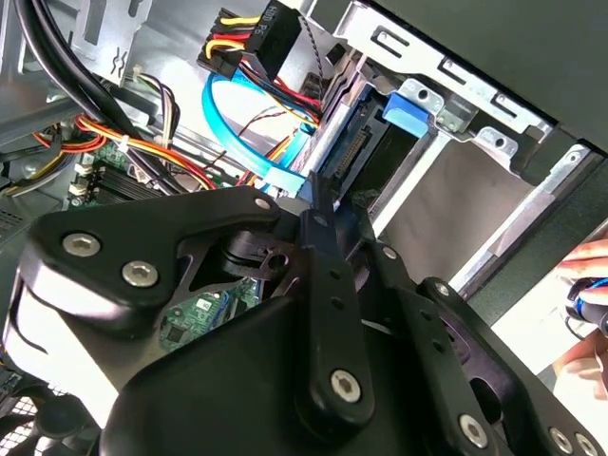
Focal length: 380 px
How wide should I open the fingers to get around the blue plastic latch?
10 mm

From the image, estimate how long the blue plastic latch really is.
17 mm

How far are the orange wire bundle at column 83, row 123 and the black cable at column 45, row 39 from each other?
56 mm

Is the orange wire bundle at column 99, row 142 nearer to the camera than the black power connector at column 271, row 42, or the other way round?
the black power connector

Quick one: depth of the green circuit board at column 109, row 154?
302 mm

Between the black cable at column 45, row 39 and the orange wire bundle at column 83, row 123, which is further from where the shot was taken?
the orange wire bundle

